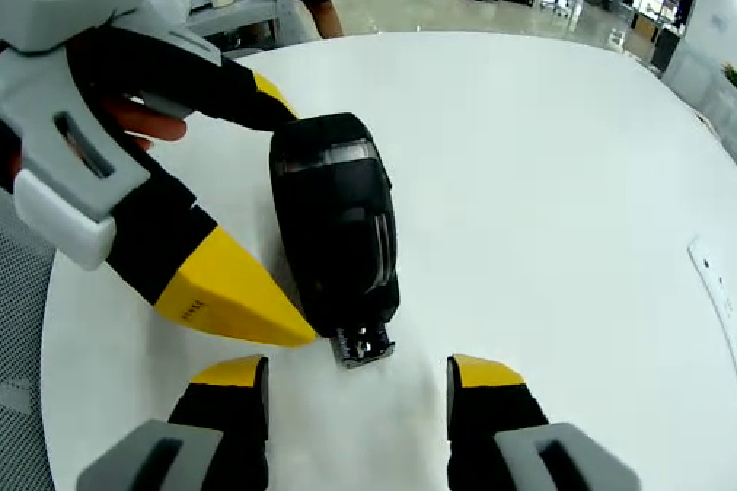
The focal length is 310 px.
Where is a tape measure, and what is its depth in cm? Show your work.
Pixel: (334, 226)
Endpoints: (287, 251), (393, 229)
Size in the image = sqrt((393 - 287)^2 + (251 - 229)^2) = 108 px
Physical size: about 4.2 cm
Distance = focal length * physical size / size in the image = 310 * 4.2 / 108 = 12.1 cm
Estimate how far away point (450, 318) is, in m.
0.158
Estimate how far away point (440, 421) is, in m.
0.124
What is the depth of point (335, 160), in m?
0.113
